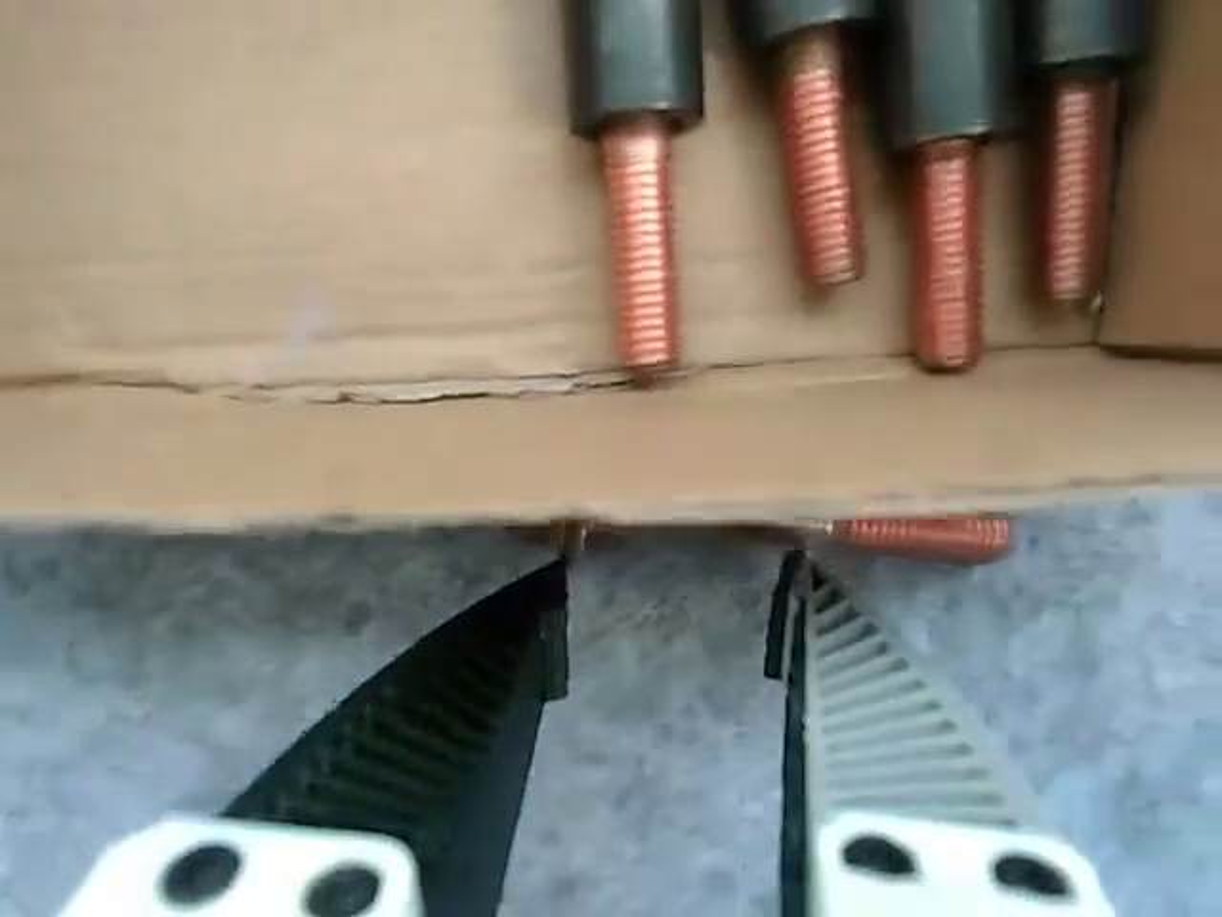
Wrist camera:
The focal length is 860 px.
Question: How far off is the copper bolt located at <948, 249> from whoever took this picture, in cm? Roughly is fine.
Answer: Approximately 11 cm

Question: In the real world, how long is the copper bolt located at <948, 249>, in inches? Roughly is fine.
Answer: Approximately 1 in

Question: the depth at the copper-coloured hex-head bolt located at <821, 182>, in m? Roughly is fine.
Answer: Approximately 0.11 m

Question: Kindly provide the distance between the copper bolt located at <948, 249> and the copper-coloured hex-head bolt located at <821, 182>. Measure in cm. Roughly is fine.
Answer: Approximately 2 cm

